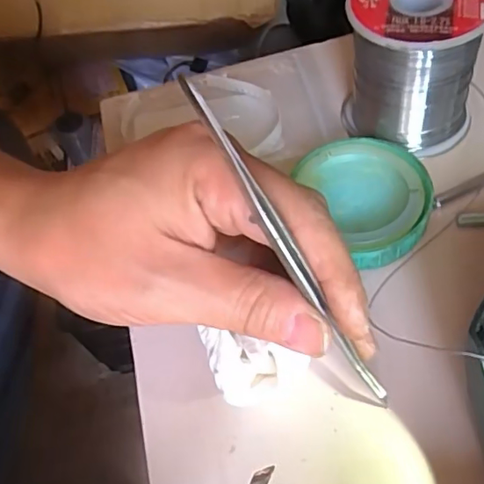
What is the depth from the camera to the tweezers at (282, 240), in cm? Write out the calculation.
Edges: (181, 75), (374, 394)
True span across the line of sight ~ 11.9 cm
Span in the image = sqrt((374 - 181)**2 + (394 - 75)**2) = 373 px
Focal length ~ 540 px
Distance from the camera = focal length * true span / span in the image = 540 * 11.9 / 373 = 17.2 cm
